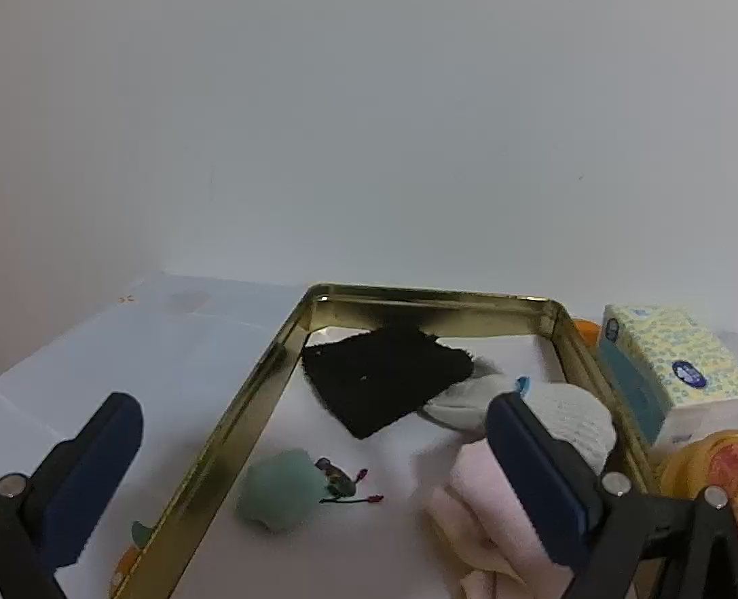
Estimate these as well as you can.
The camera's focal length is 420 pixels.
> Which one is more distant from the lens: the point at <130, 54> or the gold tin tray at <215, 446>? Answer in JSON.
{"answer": "point at <130, 54>"}
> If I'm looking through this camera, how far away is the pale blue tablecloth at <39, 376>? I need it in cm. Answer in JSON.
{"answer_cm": 24.7}
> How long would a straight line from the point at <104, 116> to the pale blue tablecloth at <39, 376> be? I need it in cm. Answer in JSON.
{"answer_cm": 30.1}
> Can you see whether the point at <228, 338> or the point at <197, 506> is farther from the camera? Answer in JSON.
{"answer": "point at <228, 338>"}
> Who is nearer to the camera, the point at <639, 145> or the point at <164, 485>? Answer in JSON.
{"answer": "point at <164, 485>"}
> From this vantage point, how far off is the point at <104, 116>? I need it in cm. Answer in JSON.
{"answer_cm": 36.7}
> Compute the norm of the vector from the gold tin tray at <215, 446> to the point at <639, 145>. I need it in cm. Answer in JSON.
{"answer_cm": 38.4}
